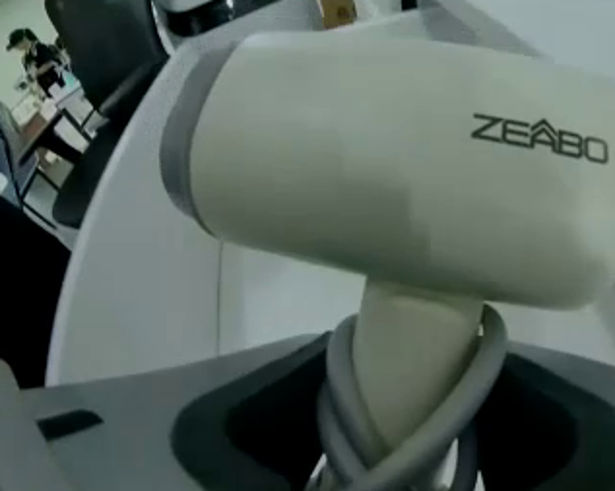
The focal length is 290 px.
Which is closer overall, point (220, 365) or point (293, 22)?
point (220, 365)

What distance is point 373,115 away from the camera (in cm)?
5.9

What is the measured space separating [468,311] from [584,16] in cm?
16.7

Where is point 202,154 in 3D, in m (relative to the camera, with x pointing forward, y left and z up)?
(0.078, 0.029, 0.023)

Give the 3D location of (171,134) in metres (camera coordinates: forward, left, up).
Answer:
(0.084, 0.041, 0.031)

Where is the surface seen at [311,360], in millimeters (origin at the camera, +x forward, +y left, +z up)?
(92, 0, -35)

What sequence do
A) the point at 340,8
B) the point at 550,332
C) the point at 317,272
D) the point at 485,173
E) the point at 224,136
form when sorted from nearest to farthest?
the point at 485,173 → the point at 224,136 → the point at 550,332 → the point at 317,272 → the point at 340,8

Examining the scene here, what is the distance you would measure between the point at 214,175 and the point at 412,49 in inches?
2.41

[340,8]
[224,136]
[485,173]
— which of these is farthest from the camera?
[340,8]

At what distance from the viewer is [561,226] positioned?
48 millimetres

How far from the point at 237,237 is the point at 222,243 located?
0.177 metres

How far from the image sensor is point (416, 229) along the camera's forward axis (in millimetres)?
64

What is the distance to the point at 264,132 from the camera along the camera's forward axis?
6.9cm

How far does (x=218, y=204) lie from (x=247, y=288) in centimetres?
15.5

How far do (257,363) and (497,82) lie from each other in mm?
98

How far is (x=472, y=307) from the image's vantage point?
76 millimetres

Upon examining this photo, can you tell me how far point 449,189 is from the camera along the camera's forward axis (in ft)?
0.186

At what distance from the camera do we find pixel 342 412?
0.286 feet

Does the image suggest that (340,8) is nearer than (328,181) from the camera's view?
No

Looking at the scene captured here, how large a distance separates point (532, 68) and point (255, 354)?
0.111 meters

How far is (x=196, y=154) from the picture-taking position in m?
0.079

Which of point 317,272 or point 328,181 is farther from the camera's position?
point 317,272

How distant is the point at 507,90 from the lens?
4.8 centimetres
